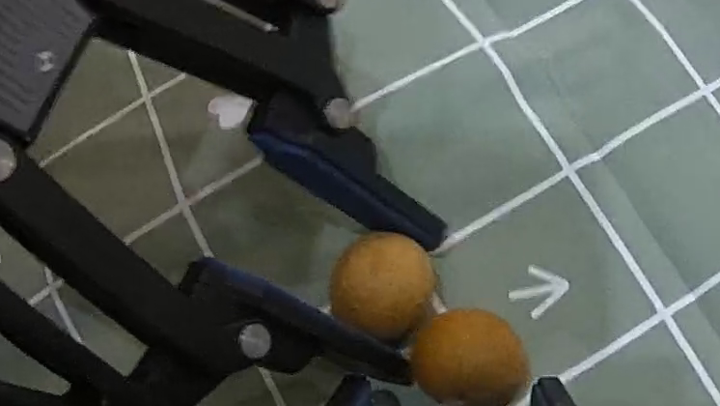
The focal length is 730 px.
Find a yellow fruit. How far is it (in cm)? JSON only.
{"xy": [465, 358], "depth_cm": 14.6}
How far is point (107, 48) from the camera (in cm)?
22.9
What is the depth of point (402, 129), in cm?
20.7
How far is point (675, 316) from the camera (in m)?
0.184
